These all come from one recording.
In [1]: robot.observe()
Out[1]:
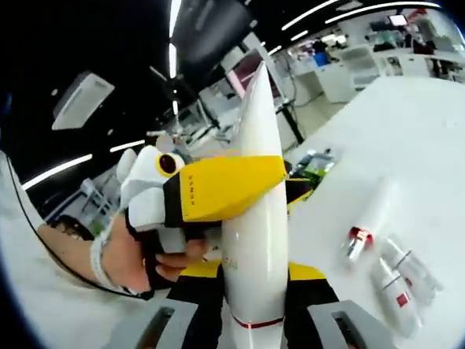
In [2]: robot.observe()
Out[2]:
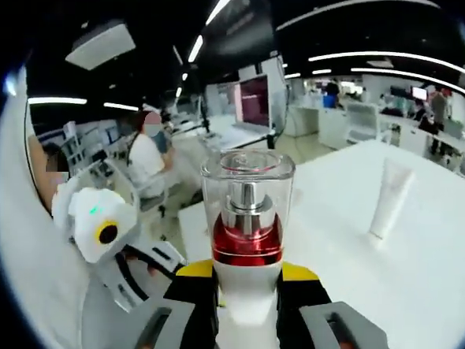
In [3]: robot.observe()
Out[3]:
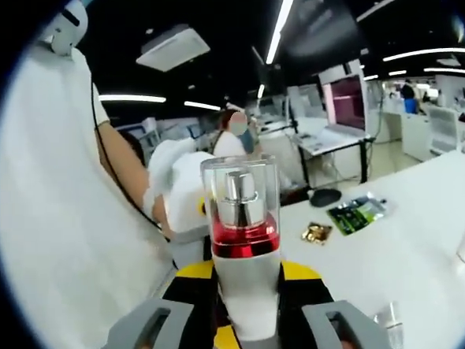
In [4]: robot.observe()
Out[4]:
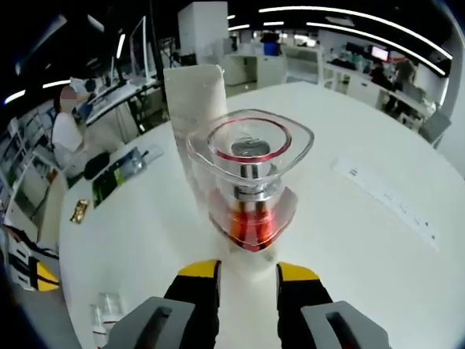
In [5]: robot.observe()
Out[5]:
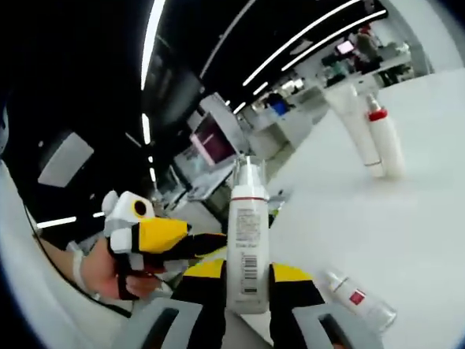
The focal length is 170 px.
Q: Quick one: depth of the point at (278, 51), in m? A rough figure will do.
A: 3.49 m
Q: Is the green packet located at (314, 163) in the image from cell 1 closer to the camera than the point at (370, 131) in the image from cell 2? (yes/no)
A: yes
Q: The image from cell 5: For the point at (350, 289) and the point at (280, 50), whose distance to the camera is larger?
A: the point at (280, 50)
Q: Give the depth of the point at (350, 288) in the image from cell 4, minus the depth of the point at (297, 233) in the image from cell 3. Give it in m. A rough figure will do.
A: -0.24 m
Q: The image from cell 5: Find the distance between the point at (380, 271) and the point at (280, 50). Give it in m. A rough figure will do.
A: 4.92 m
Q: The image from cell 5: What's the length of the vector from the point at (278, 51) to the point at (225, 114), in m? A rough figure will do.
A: 4.33 m
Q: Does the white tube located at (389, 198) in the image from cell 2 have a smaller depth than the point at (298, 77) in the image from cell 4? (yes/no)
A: yes
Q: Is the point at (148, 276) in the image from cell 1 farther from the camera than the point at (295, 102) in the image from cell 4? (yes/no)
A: no
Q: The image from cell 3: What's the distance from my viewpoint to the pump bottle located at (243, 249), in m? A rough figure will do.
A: 0.07 m
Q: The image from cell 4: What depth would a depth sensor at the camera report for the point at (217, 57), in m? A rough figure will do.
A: 3.06 m
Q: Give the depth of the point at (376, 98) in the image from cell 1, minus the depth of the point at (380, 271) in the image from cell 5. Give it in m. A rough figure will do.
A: 0.32 m
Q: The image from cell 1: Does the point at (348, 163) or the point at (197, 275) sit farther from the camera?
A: the point at (348, 163)
